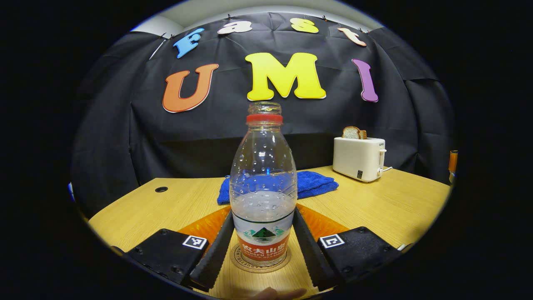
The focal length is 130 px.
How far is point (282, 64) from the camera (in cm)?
45.2
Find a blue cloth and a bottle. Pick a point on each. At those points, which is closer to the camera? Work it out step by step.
Blue cloth: at (315, 184), depth ≈ 32.8 cm
Bottle: at (263, 183), depth ≈ 9.3 cm
Compare the depths: 9.3 < 32.8
Closer: bottle
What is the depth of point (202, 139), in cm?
48.2
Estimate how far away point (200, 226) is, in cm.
8.8
